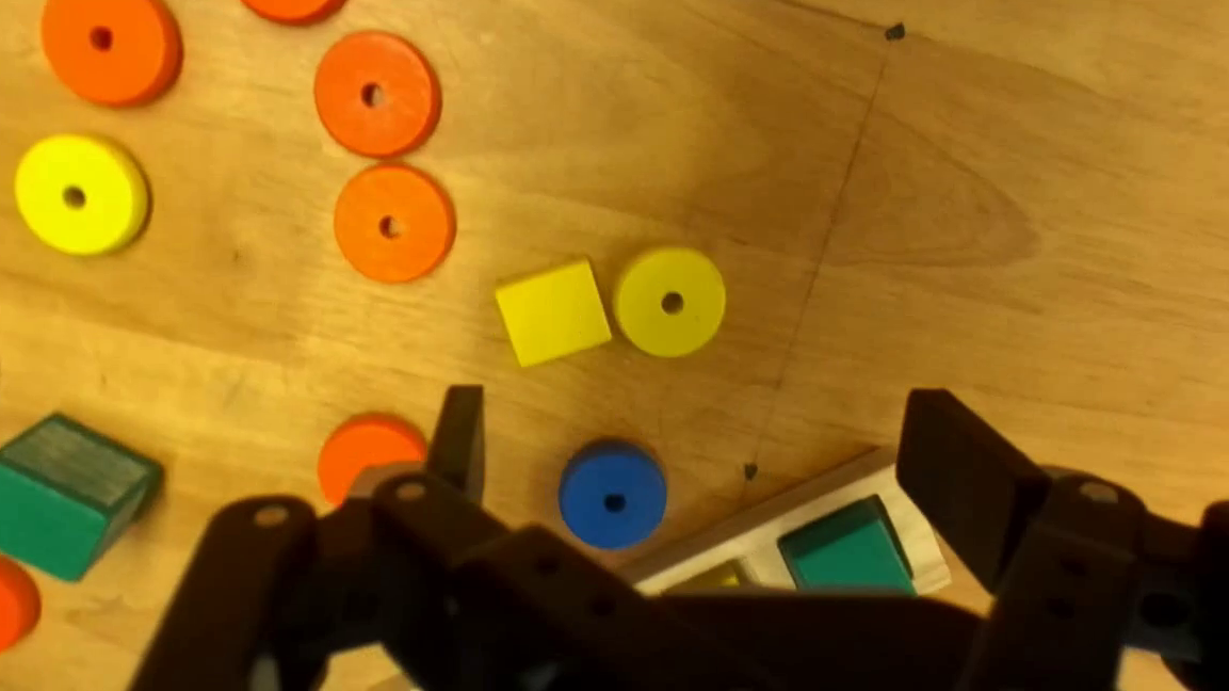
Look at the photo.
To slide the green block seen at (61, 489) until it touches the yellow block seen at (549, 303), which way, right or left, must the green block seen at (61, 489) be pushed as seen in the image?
Right
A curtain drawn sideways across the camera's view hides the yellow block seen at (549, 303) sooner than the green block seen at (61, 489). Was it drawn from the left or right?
Right
